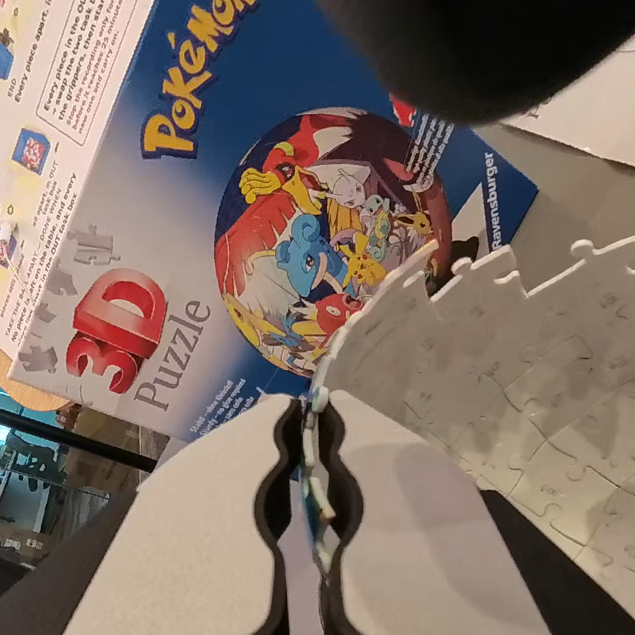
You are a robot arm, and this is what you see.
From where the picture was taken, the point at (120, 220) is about 23.4cm away.
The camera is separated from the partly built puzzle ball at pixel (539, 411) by 18.4cm.
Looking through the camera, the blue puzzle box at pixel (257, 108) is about 24.8cm away.
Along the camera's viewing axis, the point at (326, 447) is 11.7cm out.
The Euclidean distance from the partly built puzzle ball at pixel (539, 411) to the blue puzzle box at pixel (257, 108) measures 16.4cm.
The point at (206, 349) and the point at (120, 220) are 6.3cm apart.
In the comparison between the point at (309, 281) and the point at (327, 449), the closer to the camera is the point at (327, 449).
